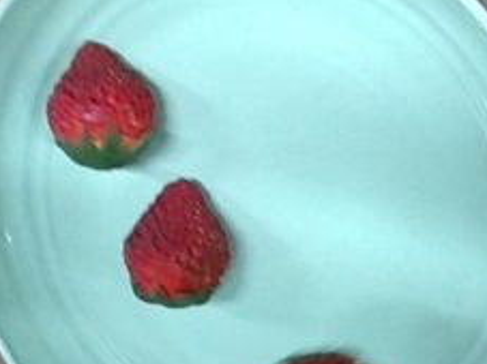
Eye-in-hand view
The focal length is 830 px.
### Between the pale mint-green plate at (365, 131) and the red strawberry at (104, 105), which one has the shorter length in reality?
the red strawberry

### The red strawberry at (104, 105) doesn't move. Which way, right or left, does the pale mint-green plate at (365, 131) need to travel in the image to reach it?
left

